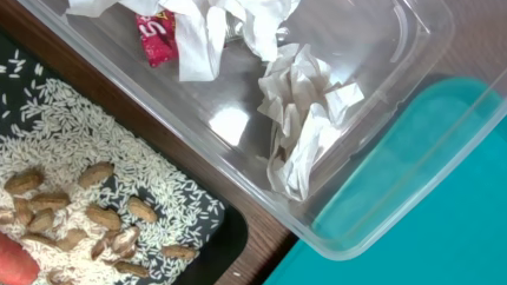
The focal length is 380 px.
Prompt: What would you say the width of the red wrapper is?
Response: 2.0 cm

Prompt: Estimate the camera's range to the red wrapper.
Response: 22.4 cm

